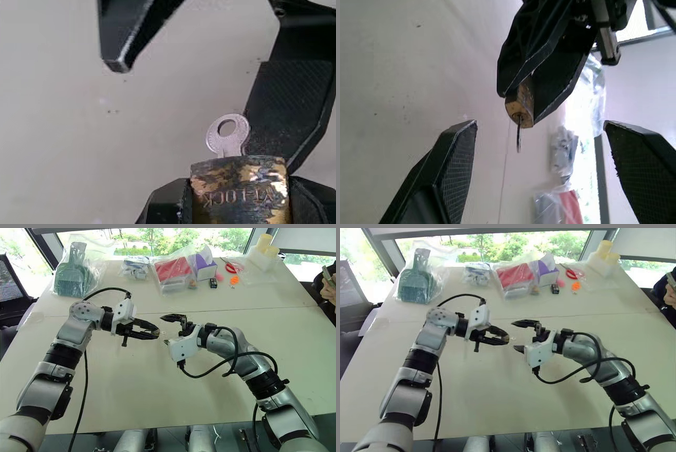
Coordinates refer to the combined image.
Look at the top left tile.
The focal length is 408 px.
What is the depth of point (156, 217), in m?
0.076
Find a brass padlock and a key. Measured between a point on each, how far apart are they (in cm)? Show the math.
Brass padlock: pixel (241, 211), depth ~ 9.1 cm
Key: pixel (225, 135), depth ~ 11.0 cm
Gap across the image ~ 1.8 cm
Depth gap = 11.0 - 9.1 = 1.9 cm
Total distance = sqrt(gap across the image**2 + depth gap**2) = sqrt(1.8**2 + 1.9**2) = 2.6 cm
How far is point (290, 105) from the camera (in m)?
0.119
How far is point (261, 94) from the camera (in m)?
0.125
